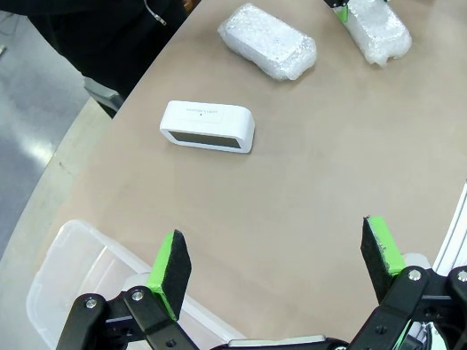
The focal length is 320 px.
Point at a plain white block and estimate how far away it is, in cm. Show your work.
Location: (209, 126)
Edges: (161, 119), (254, 131)
Size in pixels = √((254 − 161)² + (131 − 119)²) = 94 px
Actual size ≈ 13.9 cm
Distance from the camera = focal length × actual size ÷ size in pixels = 320 × 13.9 ÷ 94 = 47.3 cm
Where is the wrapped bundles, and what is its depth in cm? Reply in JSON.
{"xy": [268, 43], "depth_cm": 50.6}
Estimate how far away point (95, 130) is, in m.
1.655
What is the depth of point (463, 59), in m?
0.494
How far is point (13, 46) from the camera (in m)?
2.136
